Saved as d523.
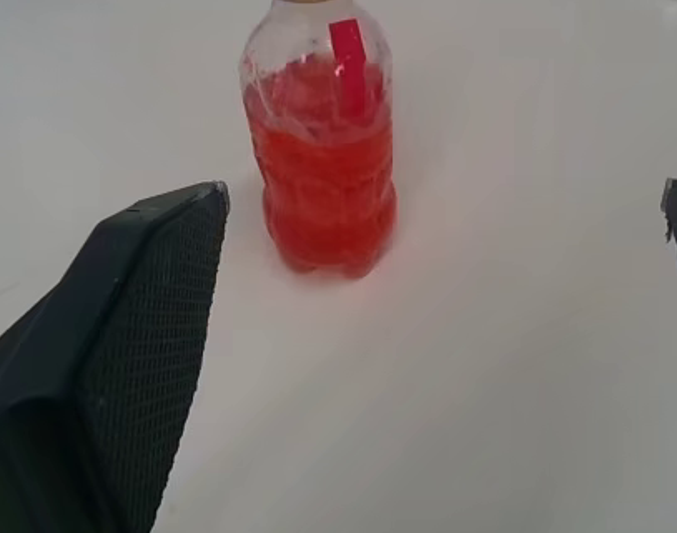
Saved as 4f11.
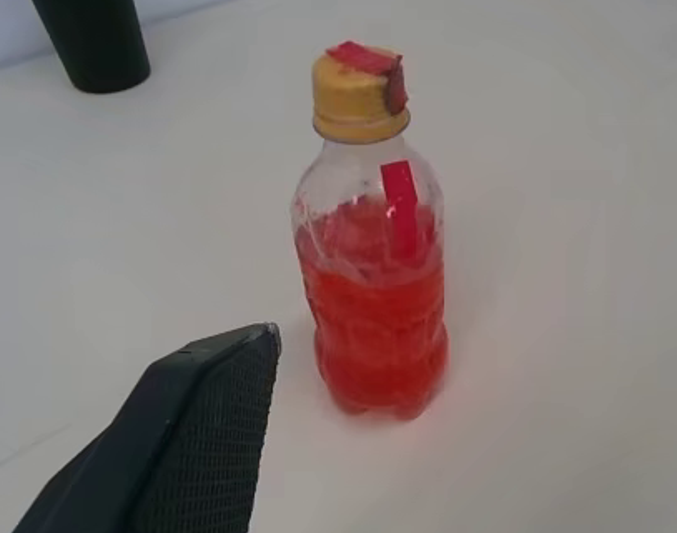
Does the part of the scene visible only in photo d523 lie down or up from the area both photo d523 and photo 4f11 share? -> Down
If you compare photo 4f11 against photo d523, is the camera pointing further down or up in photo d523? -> Down
